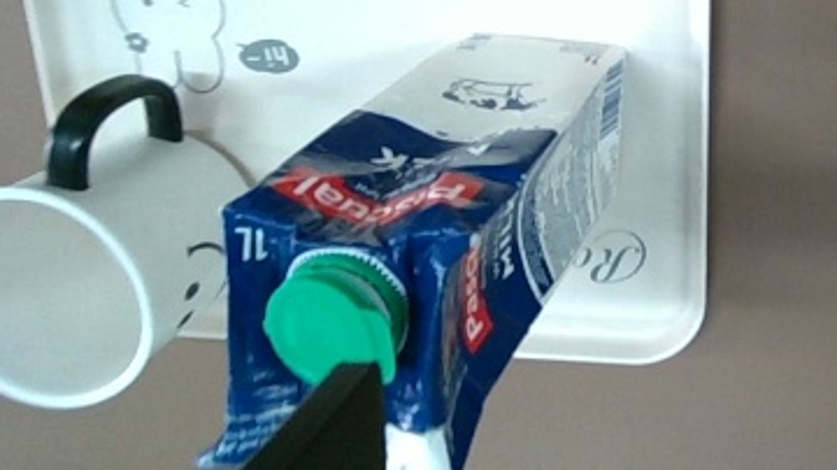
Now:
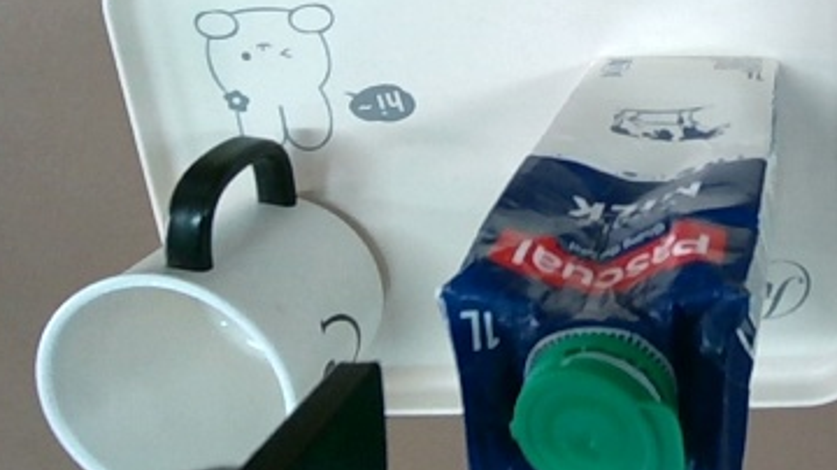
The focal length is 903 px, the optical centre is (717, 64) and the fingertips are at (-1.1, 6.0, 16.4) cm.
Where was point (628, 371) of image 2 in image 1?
[360, 286]
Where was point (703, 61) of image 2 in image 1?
[553, 43]
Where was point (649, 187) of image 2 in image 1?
[453, 146]
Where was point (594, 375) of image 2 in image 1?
[330, 286]
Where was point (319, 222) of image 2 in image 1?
[202, 158]
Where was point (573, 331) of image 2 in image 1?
[323, 250]
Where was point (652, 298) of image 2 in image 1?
[395, 231]
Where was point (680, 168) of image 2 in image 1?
[485, 133]
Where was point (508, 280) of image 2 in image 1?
[283, 206]
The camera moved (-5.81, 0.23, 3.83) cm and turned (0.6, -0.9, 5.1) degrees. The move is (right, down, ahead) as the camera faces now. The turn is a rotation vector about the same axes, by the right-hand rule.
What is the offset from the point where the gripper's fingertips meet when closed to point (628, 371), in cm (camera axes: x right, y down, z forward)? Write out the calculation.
Same point in image 1: (360, 286)
Lens distortion: small
Without the rotation = (360, 286) rotated by (-0.6, 0.9, -5.1) degrees = (397, 325)
Parallax in x = 397 - 628 = -231 px
Pixels from centre = 397 - 717 = -320 px
Depth = (focal length * move right - pixels from centre * move ahead) / parallax = (903 * (-5.81) - (-320) * 3.83) / (-231) = (-5246.43 - (-1225.6)) / (-231) = -4020.83 / (-231) = 17.4 cm
Right of the camera = (x - centre x) * depth / focal length = (628 - 717) * 17.4 / 903 = -1.7 cm
Down from the camera = (y - centre y) * depth / focal length = (371 - 64) * 17.4 / 903 = 5.9 cm
Offset = (right, down, depth) - fingertips = (-1.7, 5.9, 17.4) - (-1.1, 6.0, 16.4) = (-0.6, -0.1, 1.0) cm
Would the fingertips close on that exact spot? maybe
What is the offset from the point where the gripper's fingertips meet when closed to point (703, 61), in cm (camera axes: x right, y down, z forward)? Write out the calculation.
Same point in image 1: (553, 43)
Lens distortion: small
Without the rotation = (553, 43) rotated by (-0.6, 0.9, -5.1) degrees = (567, 66)
Parallax in x = 567 - 703 = -136 px
Pixels from centre = 567 - 717 = -150 px
Depth = (focal length * move right - pixels from centre * move ahead) / parallax = (903 * (-5.81) - (-150) * 3.83) / (-136) = (-5246.43 - (-574.5)) / (-136) = -4671.93 / (-136) = 34.4 cm
Right of the camera = (x - centre x) * depth / focal length = (703 - 717) * 34.4 / 903 = -0.5 cm
Down from the camera = (y - centre y) * depth / focal length = (61 - 64) * 34.4 / 903 = -0.1 cm
Offset = (right, down, depth) - fingertips = (-0.5, -0.1, 34.4) - (-1.1, 6.0, 16.4) = (0.6, -6.1, 18.0) cm
Would the fingertips close on that exact spot? no
